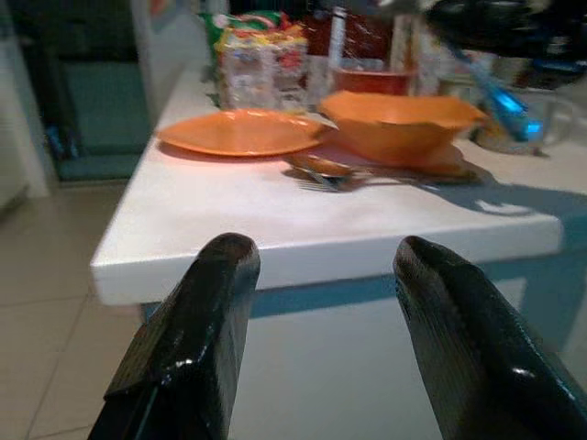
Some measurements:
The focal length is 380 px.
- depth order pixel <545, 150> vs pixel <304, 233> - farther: pixel <545, 150>
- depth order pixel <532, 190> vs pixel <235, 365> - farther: pixel <532, 190>
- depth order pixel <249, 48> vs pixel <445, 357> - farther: pixel <249, 48>
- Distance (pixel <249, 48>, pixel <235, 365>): 57.8cm
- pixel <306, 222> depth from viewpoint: 29.0cm
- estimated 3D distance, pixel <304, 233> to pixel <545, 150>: 39.8cm
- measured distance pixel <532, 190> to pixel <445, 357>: 35.4cm
